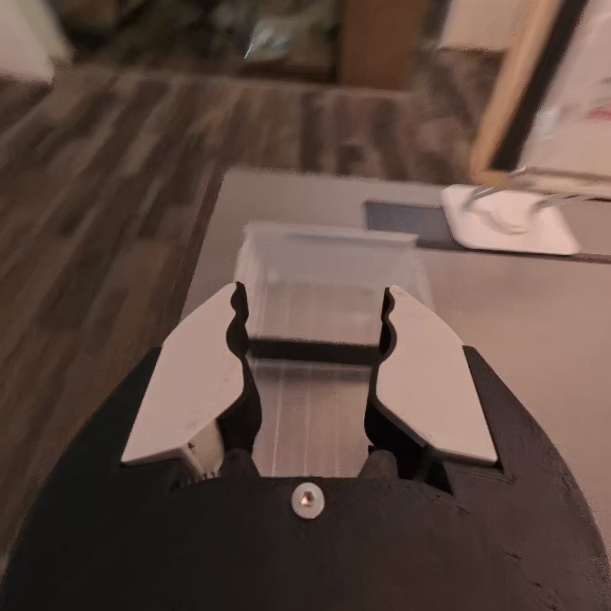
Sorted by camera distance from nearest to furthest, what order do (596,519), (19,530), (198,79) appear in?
(596,519) < (19,530) < (198,79)

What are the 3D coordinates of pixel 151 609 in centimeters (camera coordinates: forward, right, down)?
(4.0, -2.1, 4.2)

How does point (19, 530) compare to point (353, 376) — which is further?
point (19, 530)

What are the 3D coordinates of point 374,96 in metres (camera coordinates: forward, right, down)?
(2.318, 0.584, -1.742)

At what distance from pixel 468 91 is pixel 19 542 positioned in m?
3.461

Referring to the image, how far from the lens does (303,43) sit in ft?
8.051

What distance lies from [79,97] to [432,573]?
3.037 meters

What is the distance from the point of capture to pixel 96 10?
240.6 cm

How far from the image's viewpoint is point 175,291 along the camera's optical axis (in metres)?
1.257

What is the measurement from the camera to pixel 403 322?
0.322ft

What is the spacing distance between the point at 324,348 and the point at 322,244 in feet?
0.448

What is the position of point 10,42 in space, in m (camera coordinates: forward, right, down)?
(2.040, -2.032, -1.827)

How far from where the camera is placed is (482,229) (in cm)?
50.9

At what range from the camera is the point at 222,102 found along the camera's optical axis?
2.155m

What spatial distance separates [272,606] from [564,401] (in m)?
0.476

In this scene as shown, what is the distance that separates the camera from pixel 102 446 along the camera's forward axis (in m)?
0.064

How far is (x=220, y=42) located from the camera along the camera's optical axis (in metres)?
2.722

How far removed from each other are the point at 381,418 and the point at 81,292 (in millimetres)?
1520

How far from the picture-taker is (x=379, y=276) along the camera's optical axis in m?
0.410

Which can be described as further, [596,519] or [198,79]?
[198,79]

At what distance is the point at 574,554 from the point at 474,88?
3.506 metres

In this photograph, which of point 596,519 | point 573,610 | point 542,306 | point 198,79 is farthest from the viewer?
point 198,79

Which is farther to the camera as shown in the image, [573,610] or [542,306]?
[542,306]
